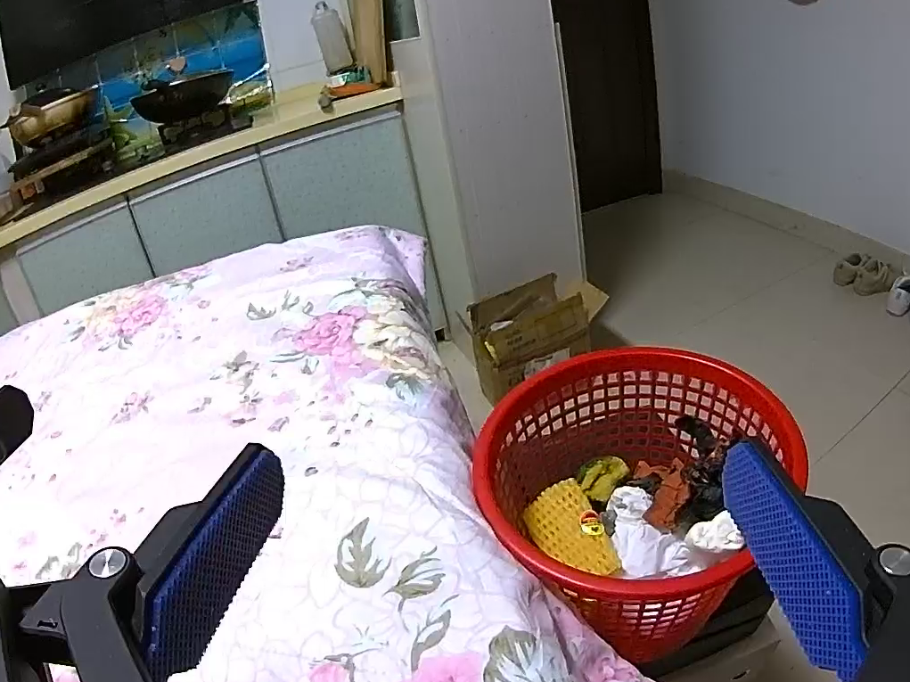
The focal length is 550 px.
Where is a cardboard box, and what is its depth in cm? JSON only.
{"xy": [525, 328], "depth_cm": 125.1}
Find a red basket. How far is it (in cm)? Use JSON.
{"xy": [619, 401], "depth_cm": 41.2}
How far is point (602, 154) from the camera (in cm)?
239.6
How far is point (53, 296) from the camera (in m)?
1.062
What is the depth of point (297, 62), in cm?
164.4
